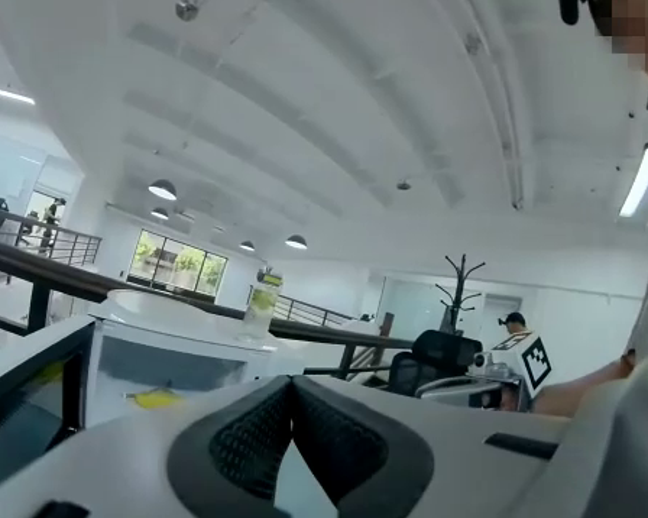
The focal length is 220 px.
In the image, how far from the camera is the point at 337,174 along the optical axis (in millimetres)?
4258

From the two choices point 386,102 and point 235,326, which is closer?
point 235,326

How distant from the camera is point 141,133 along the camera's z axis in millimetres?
3087

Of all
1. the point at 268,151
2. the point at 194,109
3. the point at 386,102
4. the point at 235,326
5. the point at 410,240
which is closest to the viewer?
the point at 235,326

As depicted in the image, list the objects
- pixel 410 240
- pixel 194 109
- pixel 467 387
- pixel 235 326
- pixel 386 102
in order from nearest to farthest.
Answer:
pixel 467 387 → pixel 235 326 → pixel 386 102 → pixel 194 109 → pixel 410 240

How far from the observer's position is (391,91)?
229.1cm

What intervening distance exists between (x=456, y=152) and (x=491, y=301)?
3.335 metres

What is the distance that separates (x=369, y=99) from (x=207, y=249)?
5455 millimetres

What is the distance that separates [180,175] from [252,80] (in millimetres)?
3252

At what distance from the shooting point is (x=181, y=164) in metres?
4.077

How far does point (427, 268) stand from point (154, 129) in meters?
5.986

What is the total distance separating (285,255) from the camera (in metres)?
6.244

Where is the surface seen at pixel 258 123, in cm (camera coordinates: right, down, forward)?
(-102.5, -227.7, 322.5)

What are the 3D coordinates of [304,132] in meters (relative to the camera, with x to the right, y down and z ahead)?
(-0.264, -2.045, 3.269)

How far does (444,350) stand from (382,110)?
103.31 inches

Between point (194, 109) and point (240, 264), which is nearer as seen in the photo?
point (194, 109)

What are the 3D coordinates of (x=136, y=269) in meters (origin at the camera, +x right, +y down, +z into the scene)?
(-5.099, 0.249, 4.682)

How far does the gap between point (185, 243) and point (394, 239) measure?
216.14 inches

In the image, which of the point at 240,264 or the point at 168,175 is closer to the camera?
the point at 168,175

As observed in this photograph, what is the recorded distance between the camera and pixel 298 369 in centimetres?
44.4

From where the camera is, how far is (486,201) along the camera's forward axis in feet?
12.051

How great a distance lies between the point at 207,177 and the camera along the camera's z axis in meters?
4.506

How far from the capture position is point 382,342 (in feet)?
4.702
